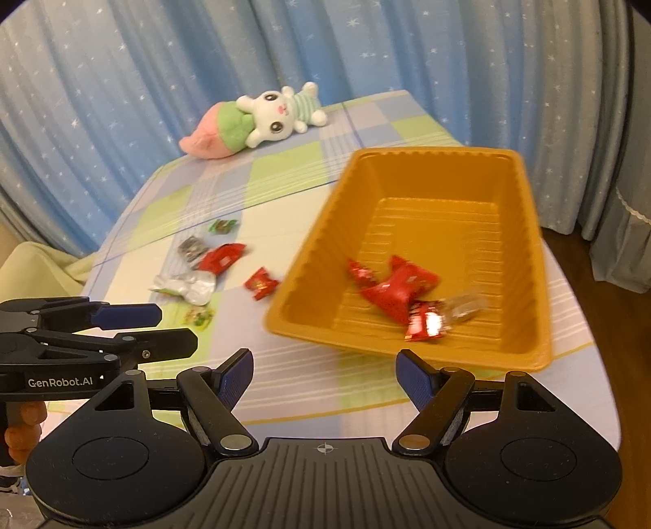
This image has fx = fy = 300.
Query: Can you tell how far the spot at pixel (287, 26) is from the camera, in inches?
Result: 23.8 in
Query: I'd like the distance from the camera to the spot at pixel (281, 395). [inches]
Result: 10.5 in
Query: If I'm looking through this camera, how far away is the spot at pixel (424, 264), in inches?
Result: 12.2 in
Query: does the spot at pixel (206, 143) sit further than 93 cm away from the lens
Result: No
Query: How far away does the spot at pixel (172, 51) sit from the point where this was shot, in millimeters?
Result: 613 mm
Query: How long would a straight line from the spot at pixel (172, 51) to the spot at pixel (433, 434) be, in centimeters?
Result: 100.1 cm
